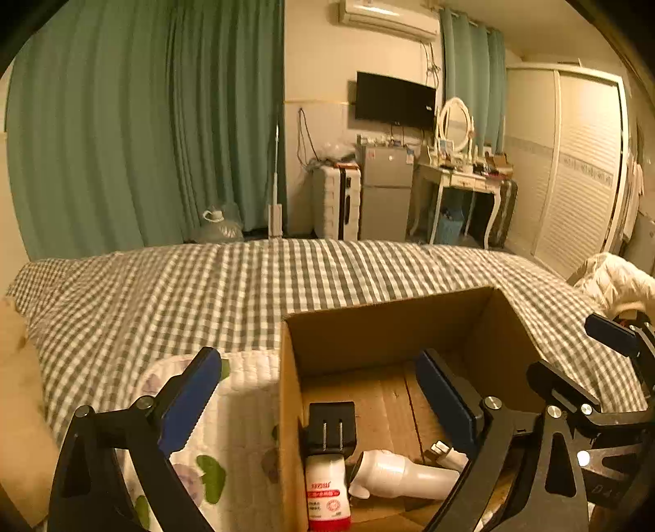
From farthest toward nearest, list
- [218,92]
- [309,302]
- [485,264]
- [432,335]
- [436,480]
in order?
[218,92], [485,264], [309,302], [432,335], [436,480]

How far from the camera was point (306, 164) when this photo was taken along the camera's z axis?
1912 mm

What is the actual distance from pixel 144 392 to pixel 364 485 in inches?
9.77

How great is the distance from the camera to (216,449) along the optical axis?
190 millimetres

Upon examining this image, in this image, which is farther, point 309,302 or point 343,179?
point 343,179

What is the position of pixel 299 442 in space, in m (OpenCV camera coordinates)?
(-0.014, 0.134, 0.178)

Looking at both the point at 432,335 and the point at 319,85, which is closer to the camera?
the point at 432,335

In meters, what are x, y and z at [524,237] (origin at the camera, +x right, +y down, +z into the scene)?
(2.037, -0.421, 1.832)

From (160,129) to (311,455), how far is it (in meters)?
2.06

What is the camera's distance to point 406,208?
73.23 inches

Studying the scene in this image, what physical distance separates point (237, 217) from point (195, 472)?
1.97m

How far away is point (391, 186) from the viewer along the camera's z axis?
173.2 centimetres

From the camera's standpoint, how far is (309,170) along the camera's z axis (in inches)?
76.43

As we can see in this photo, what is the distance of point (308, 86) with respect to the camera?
1.56 metres

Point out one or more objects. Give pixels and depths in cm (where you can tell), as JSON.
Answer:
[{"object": "green-checked bedspread", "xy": [204, 286], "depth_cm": 37.2}, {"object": "open cardboard box", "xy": [392, 323], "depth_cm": 22.6}, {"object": "red label", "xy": [328, 492], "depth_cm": 15.2}, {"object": "white padded jacket", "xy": [614, 282]}, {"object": "black plug adapter", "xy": [330, 426], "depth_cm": 17.3}, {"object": "floral mat", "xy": [237, 409], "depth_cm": 23.0}]

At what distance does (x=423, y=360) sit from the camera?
0.10 meters

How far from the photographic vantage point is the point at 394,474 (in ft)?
0.51

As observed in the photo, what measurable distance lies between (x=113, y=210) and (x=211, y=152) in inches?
43.83
